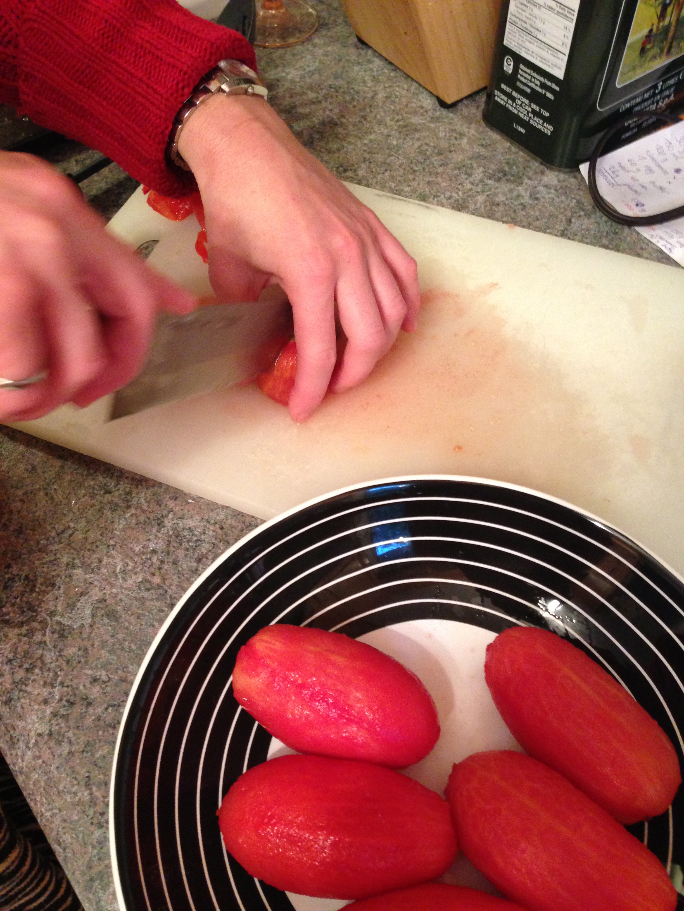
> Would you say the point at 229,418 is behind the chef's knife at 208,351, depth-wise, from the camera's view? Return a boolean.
True
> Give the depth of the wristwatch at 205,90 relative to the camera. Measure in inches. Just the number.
14.8
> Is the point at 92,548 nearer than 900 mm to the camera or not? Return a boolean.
True
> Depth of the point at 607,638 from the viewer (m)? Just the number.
0.309
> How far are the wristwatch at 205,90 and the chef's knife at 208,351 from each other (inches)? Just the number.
5.4
